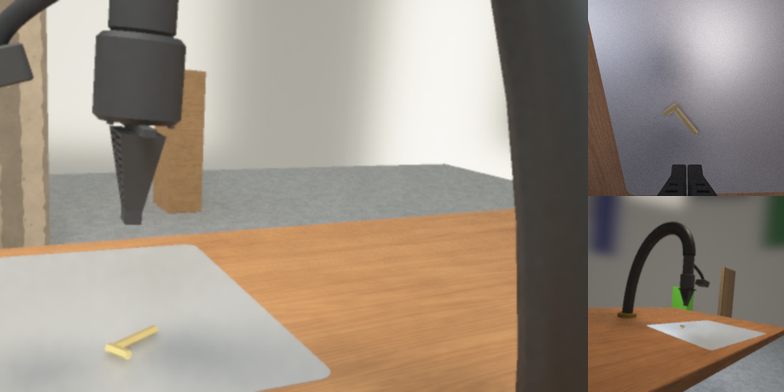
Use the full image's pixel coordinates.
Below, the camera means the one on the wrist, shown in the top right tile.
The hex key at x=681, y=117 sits 187mm from the camera.
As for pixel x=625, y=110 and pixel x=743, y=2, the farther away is pixel x=625, y=110.
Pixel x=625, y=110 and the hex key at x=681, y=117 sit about 70mm from each other.
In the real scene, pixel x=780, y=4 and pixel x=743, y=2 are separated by 36mm, point to point.
